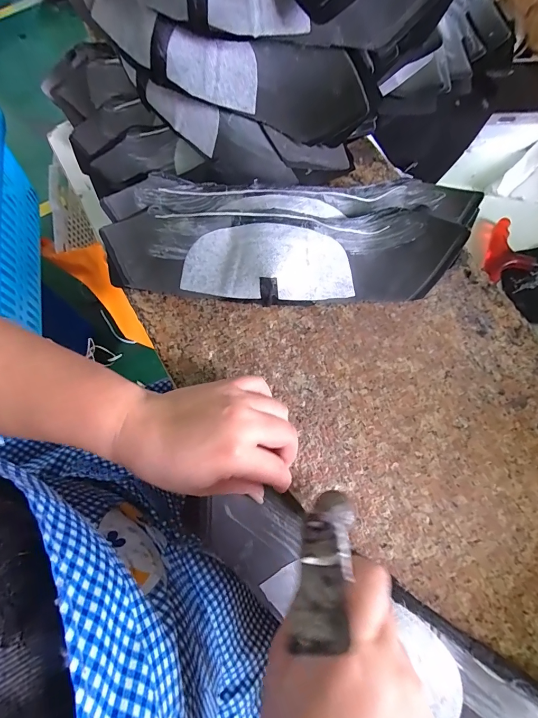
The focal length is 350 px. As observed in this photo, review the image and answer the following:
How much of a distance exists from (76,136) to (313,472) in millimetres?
431

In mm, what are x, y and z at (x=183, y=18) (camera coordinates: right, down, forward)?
(-61, -242, 251)

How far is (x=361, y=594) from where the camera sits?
17.6 cm

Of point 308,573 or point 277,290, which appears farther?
point 277,290

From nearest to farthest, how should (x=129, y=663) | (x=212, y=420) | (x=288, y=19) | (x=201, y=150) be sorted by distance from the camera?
(x=129, y=663), (x=212, y=420), (x=288, y=19), (x=201, y=150)

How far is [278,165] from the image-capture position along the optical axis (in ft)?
1.111

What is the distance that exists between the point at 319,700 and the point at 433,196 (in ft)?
1.142

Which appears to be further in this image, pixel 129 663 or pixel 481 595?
pixel 481 595

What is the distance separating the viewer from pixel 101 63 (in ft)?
1.212

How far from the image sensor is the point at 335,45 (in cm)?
27.0

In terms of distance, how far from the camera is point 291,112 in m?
0.313

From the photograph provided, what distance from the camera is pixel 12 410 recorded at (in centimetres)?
21.3

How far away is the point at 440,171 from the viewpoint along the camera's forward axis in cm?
38.6

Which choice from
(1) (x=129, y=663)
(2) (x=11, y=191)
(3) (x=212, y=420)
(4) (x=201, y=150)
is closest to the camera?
(1) (x=129, y=663)

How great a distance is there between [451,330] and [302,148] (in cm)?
22.0

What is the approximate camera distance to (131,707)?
14.5 cm

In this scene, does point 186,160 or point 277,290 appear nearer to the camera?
point 277,290

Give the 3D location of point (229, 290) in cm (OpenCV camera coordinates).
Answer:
(-3.4, -5.8, 29.8)

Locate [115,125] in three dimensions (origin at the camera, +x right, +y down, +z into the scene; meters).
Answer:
(-0.167, -0.254, 0.385)

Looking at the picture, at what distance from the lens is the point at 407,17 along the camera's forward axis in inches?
9.80

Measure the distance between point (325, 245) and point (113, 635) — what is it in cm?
28.4

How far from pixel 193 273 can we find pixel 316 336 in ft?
0.398

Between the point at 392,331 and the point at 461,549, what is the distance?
0.181 metres
